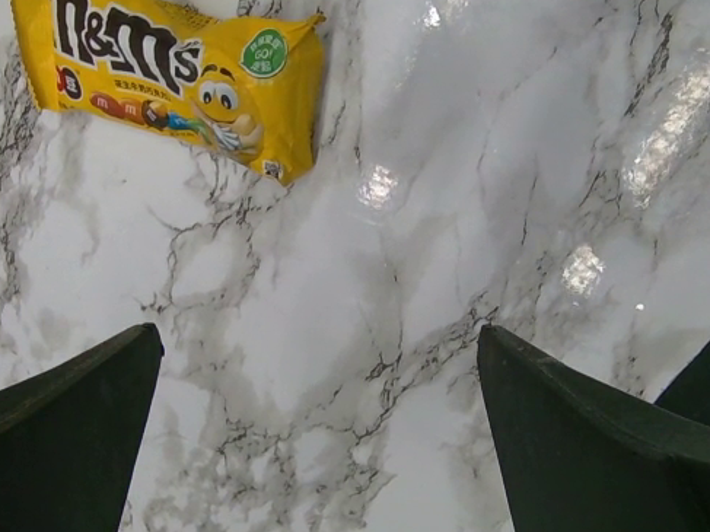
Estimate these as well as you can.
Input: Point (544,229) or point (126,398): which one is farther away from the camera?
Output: Point (544,229).
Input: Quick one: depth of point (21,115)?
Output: 25.8 centimetres.
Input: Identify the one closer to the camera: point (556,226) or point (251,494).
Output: Point (556,226).
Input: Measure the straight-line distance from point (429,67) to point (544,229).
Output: 7.1 centimetres.
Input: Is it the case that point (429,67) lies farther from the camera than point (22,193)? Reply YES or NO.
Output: NO.
